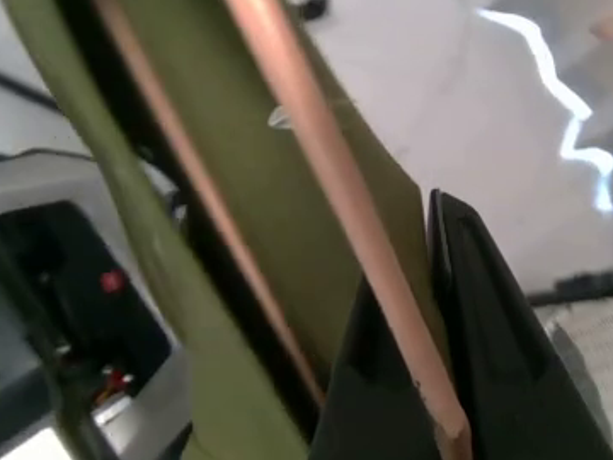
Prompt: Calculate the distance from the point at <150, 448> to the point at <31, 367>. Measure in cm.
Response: 48.3 cm

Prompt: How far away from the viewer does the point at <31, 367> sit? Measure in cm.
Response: 33.9 cm

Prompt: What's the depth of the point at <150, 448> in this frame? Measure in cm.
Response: 76.9 cm

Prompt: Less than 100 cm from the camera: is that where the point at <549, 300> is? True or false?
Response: true

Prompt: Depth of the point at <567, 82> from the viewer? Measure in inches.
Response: 52.6 in

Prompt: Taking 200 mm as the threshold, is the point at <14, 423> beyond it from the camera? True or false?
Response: true

